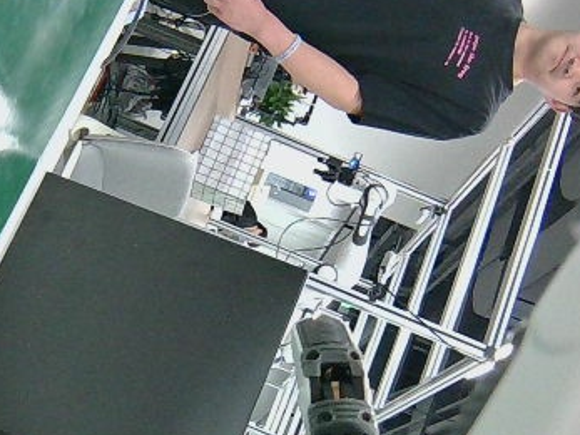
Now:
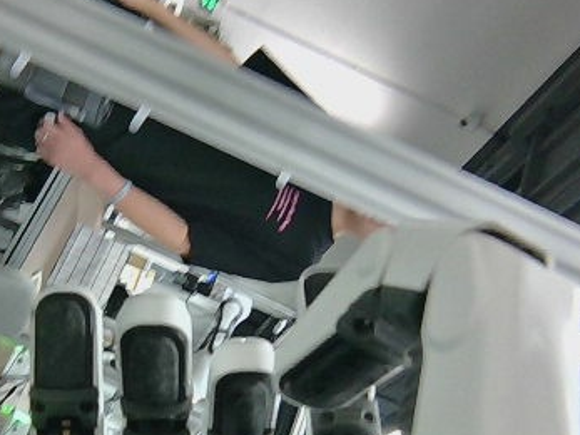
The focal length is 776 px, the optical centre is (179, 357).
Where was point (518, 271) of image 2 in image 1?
moved
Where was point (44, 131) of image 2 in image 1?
out of view
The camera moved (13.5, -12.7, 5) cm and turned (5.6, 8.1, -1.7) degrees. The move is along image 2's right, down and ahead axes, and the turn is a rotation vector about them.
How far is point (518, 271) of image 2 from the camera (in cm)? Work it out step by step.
Match in image 1: it moved, so can't triangulate
Depth by eye ≈ 10.8 cm
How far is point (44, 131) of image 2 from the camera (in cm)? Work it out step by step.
Match in image 1: out of view, so can't triangulate
Depth by eye ≈ 153.0 cm
